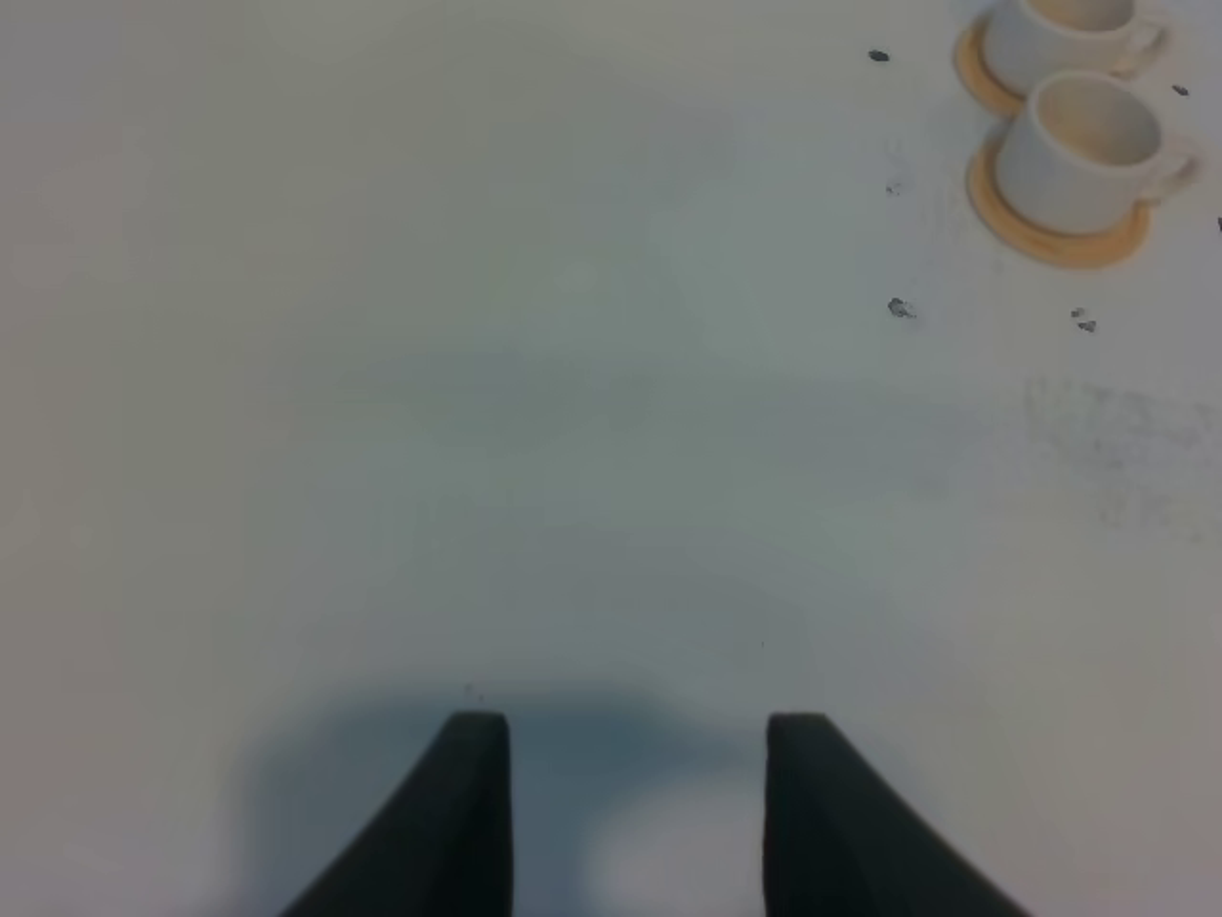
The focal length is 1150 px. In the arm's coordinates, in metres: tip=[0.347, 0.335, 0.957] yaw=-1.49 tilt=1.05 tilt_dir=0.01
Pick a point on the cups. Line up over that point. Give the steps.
Cups: at (1089, 142)
Going straight down, the gripper lands: below the image
Gap right in the image ≈ 0.203 m
Gap up in the image ≈ 0.323 m
Image right, in the arm's axes = (cos(yaw), sin(yaw)) = (cos(-1.49), sin(-1.49)) = (0.081, -0.997)
Image up, in the arm's axes = (-sin(yaw), cos(yaw)) = (0.997, 0.081)
Move = gap right × image right + gap up × image up = 0.203 × (0.081, -0.997) + 0.323 × (0.997, 0.081) = (0.338, -0.176) m
Goal = tip + move = (0.347, 0.335) + (0.338, -0.176) = (0.685, 0.159) m
Length of the move = √(0.338² + (-0.176)²) = 0.381 m
Lined up to begin with (within 0.02 m)? 0.381 ≥ 0.02, so no
